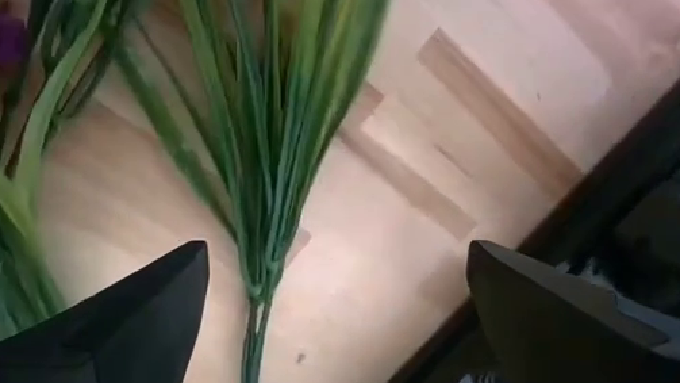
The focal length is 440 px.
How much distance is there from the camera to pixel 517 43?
0.163m

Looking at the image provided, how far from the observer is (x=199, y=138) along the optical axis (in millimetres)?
145

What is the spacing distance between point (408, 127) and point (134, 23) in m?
0.100

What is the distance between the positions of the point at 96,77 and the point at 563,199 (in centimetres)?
18.5

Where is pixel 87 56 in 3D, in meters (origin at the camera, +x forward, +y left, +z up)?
(0.121, 0.074, 0.039)

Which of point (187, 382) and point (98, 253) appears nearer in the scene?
point (98, 253)

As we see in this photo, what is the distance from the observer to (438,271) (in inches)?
7.75

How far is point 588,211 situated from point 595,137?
3.1 centimetres

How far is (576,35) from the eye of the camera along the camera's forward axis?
16.7 cm

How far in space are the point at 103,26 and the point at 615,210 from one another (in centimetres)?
19.1

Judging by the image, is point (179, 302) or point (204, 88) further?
point (204, 88)

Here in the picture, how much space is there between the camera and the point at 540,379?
8.5cm

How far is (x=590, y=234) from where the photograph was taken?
180 millimetres

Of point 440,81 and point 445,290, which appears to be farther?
point 445,290

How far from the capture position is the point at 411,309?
20.2cm

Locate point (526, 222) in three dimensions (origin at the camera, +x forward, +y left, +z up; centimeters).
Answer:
(19.6, -8.0, -1.3)

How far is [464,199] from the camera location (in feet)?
0.606

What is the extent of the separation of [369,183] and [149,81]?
87mm

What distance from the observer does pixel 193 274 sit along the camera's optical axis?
9.0cm

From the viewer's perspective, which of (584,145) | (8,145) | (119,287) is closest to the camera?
(119,287)

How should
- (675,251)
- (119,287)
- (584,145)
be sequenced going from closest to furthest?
1. (119,287)
2. (675,251)
3. (584,145)

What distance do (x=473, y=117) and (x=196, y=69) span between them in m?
0.103

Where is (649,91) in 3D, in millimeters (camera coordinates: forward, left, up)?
(182, -123, 40)
